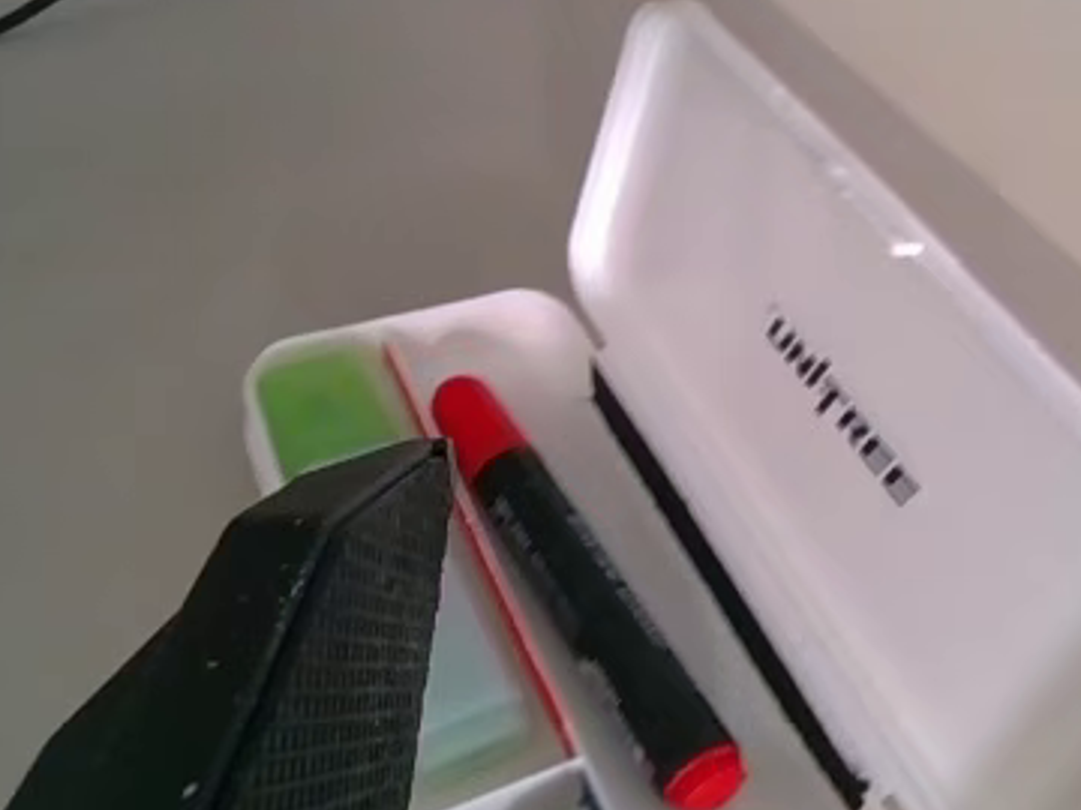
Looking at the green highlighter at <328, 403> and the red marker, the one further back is the green highlighter.
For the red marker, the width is 1.7 cm.
